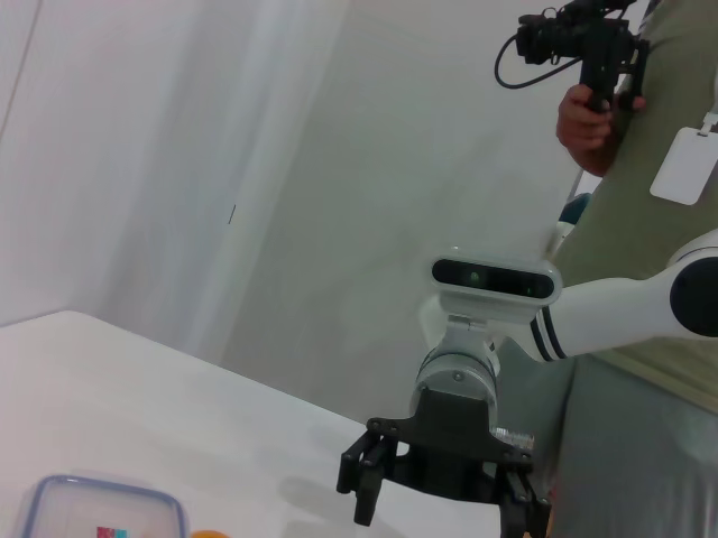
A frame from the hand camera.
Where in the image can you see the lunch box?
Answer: [95, 518]
